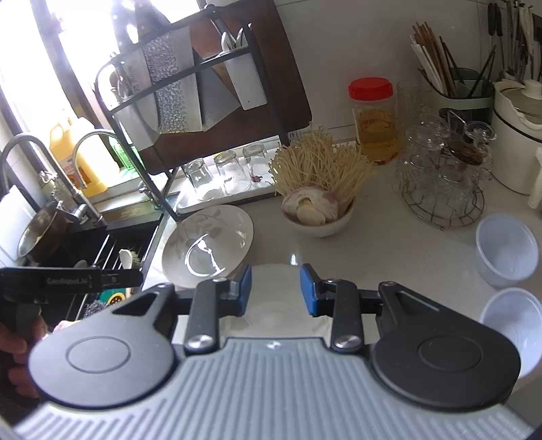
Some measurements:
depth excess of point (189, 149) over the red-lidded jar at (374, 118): 7.2 centimetres.
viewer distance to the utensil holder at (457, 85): 37.9 centimetres.
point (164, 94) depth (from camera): 36.0 centimetres.
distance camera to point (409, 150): 34.5 centimetres.
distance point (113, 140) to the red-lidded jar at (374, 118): 71.2 centimetres.
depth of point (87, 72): 54.5 centimetres.
